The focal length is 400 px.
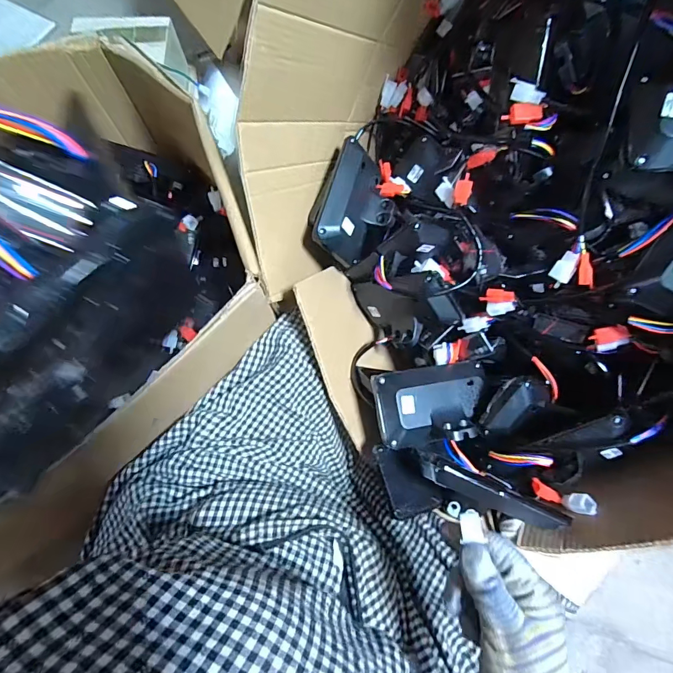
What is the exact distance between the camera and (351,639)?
271 mm

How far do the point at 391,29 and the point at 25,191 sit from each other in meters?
0.476

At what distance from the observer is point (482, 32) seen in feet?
1.610

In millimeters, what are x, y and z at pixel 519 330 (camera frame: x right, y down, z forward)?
(238, -8, 523)

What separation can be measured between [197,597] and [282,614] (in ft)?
0.168

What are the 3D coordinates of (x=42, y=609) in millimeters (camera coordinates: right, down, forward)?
(-137, 127, 187)

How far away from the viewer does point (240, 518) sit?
399 mm

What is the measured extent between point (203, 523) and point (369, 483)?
0.221 meters

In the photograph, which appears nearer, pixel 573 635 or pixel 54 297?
pixel 54 297

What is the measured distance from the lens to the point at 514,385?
1.577 feet

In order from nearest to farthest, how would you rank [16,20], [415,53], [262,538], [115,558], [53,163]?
1. [115,558]
2. [53,163]
3. [262,538]
4. [415,53]
5. [16,20]

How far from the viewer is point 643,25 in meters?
0.355

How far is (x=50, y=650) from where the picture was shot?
0.580 feet

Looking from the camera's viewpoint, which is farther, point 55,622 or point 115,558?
point 115,558

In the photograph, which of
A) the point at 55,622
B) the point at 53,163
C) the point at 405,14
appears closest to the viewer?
the point at 55,622

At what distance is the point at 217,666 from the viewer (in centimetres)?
19.7

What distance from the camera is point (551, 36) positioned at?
0.410 meters

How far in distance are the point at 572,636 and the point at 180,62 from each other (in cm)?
153.1

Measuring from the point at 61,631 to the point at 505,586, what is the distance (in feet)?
0.880

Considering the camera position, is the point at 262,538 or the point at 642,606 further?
the point at 642,606

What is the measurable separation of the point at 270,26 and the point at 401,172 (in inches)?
10.43

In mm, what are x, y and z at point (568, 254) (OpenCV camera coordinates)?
(243, -86, 422)

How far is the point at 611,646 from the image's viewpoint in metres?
0.781
